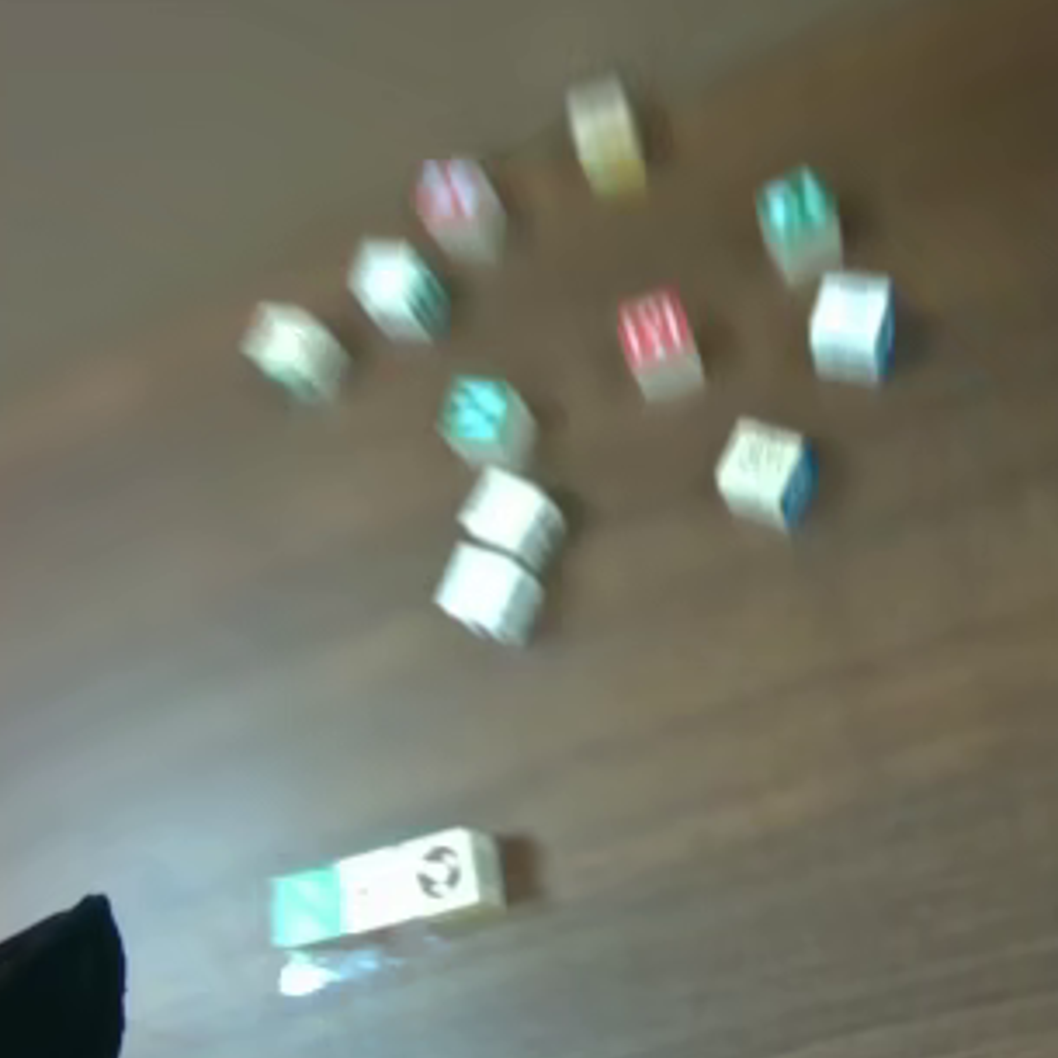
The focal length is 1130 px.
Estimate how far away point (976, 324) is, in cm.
51.3
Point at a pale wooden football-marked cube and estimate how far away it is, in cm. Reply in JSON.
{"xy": [768, 470], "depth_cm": 48.1}
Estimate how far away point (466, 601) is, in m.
0.501
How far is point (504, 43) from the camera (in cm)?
55.6
